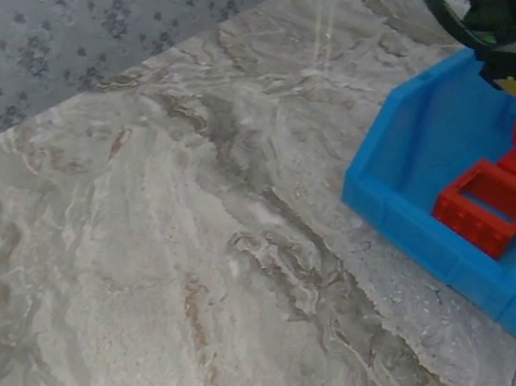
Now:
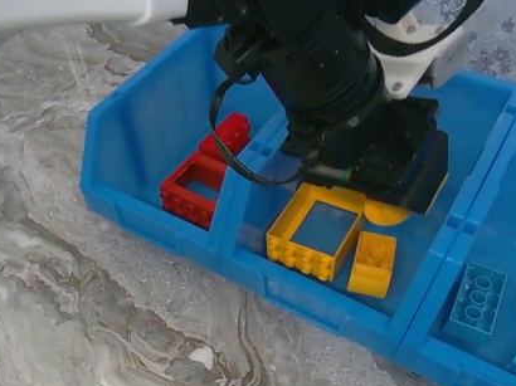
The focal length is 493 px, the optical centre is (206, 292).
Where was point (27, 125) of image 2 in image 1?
[283, 89]
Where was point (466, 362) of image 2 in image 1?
out of view
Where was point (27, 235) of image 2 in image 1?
[268, 211]
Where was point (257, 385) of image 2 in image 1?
out of view
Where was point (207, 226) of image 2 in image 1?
[496, 256]
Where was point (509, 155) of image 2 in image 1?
out of view
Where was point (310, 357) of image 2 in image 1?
out of view
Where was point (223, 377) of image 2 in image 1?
out of view
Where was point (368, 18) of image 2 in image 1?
out of view
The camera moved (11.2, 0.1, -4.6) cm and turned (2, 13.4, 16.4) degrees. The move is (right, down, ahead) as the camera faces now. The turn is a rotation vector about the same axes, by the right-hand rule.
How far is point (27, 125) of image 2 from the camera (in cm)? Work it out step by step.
Match in image 1: (283, 89)
Lens distortion: small
With the camera's turn undone = (283, 89) rotated by (-2, -13.4, -16.4) degrees = (111, 111)
Disparity in x = 111 - 27 = 84 px
Pixels from centre = 111 - 206 = -95 px
Depth = (focal length * move right - pixels from centre * move ahead) / disparity = (493 * 11.2 - (-95) * (-4.6)) / 84 = (5521.6 - 437) / 84 = 5084.6 / 84 = 60.5 cm
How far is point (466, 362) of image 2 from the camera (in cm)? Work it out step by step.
Match in image 1: out of view, so can't triangulate
Depth ~ 32.7 cm
